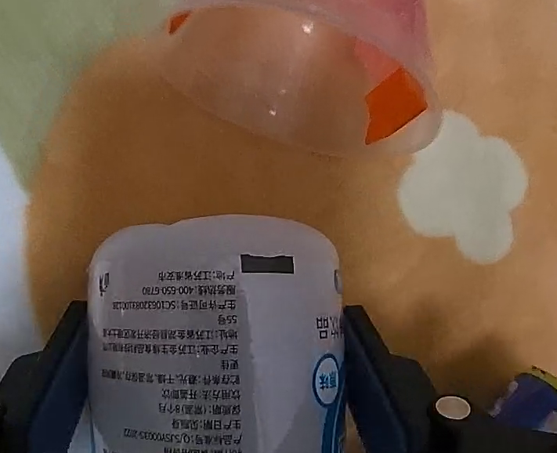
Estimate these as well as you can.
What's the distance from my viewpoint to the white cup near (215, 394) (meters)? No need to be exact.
That's 0.08 m.
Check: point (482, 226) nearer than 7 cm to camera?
no
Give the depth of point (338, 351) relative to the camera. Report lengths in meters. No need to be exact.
Roughly 0.10 m.
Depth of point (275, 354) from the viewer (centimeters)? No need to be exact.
Looks like 9 cm.
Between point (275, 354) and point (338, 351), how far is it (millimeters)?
Straight line: 17 mm.
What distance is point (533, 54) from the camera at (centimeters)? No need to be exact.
Approximately 14 cm.
